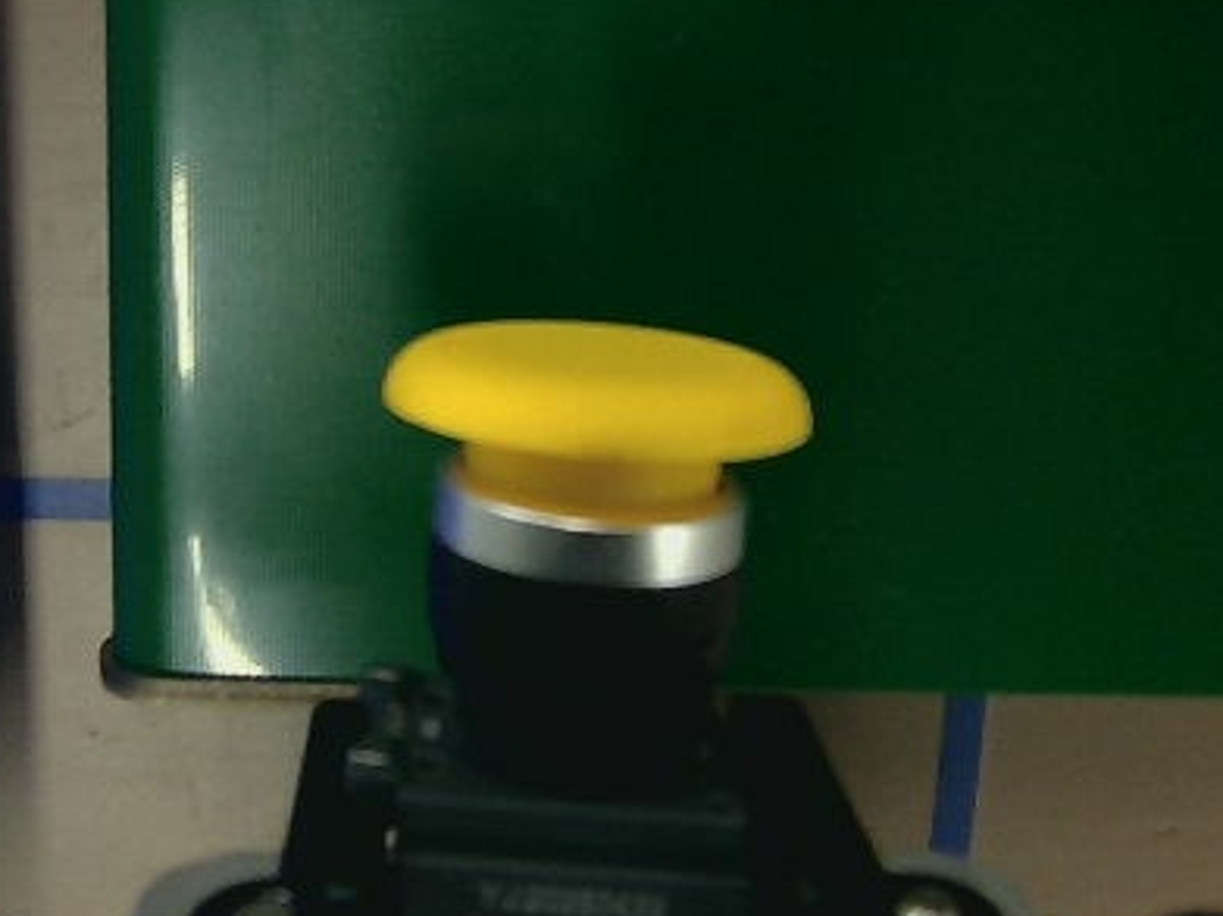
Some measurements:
object length the yellow cap @ (586, 420) - 4.0 centimetres
the yellow cap @ (586, 420) camera distance - 13.5 centimetres
